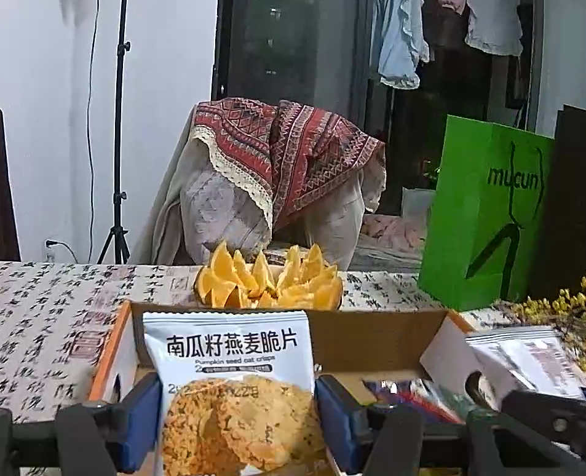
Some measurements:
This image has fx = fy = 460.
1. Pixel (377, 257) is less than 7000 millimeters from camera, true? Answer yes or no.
yes
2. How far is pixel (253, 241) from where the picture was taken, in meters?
approximately 1.104 meters
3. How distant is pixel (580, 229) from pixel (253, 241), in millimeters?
approximately 733 millimeters
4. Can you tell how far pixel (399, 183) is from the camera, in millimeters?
approximately 3414 millimeters
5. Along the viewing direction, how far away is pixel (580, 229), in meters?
approximately 0.605 meters
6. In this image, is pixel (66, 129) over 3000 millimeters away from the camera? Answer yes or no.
no
